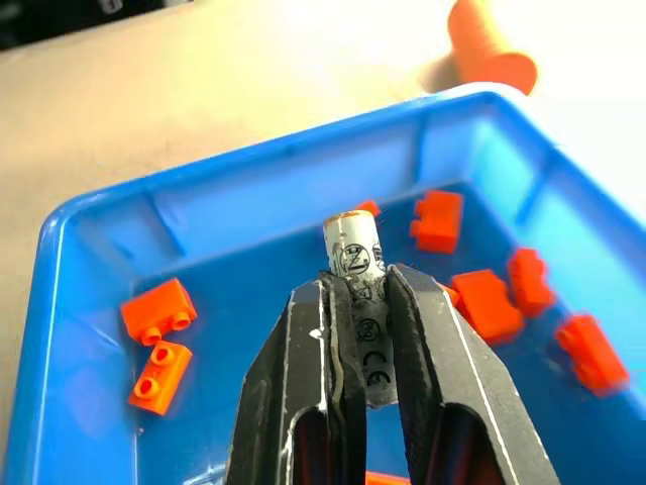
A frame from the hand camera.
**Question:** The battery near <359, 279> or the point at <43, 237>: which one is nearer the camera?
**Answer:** the battery near <359, 279>

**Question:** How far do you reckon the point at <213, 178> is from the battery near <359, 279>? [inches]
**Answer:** about 4.7 in

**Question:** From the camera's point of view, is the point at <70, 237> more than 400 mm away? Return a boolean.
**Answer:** false

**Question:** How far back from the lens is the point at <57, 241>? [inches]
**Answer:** about 6.9 in

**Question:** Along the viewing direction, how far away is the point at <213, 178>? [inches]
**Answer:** about 7.6 in

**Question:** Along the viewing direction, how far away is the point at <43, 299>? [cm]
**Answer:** about 15.6 cm

